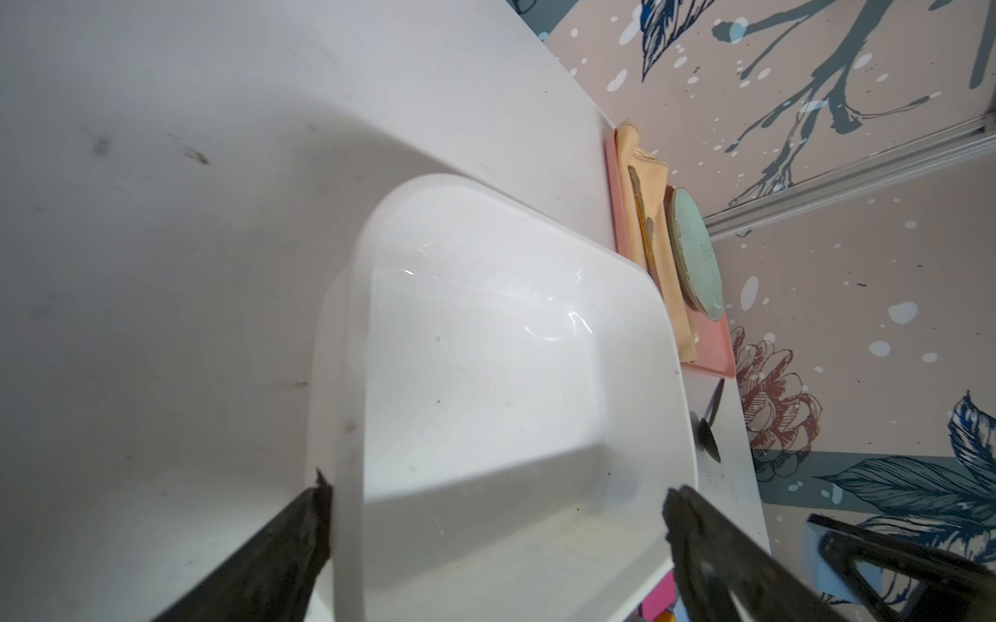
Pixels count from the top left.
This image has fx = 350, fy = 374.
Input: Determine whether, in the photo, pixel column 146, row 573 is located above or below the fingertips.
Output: below
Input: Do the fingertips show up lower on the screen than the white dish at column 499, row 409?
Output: yes
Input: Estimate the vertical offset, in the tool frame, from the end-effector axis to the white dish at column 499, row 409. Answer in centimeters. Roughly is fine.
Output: 6 down
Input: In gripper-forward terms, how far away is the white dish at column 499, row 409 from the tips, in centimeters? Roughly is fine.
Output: 9
